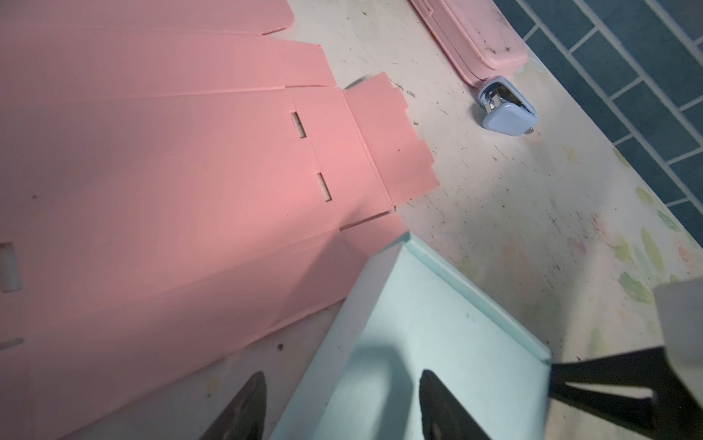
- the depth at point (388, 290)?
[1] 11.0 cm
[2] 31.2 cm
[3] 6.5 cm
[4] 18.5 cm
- 1
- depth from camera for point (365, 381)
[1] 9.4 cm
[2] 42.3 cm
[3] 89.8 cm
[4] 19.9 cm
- 1
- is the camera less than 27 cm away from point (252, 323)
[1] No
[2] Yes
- 2
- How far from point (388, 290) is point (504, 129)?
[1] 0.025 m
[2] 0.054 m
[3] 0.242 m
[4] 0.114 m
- 3
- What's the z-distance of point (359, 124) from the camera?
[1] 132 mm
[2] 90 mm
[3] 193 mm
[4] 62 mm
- 3
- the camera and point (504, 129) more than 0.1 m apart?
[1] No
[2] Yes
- 2
